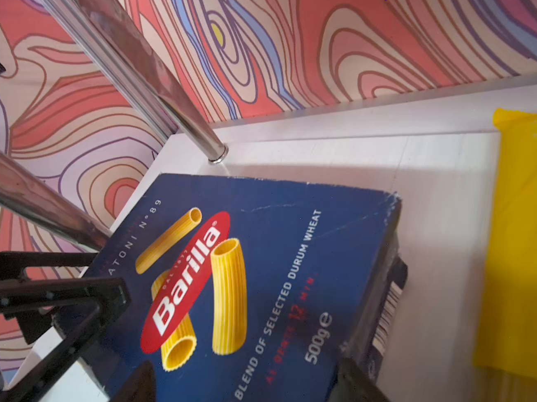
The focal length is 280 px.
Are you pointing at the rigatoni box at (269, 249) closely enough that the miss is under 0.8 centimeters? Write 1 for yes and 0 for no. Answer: 0
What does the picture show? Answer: A blue box of Barilla pasta on a white shelf-like surface, seen close up beside a black gripper.
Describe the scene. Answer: A dark blue Barilla pasta box lies on a white surface, with black gripper fingers at the lower left. A yellow packet is partly visible at the right edge. Shiny metal poles and a wall with a colourful swirling pattern are behind.
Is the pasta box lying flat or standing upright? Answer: The pasta box is lying flat.
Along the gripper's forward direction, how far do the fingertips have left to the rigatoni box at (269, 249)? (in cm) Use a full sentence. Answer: The rigatoni box at (269, 249) lies ahead of the gripper tips, along the gripper axis, by 5.7 centimeters.
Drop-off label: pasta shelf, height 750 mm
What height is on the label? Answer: 750 mm
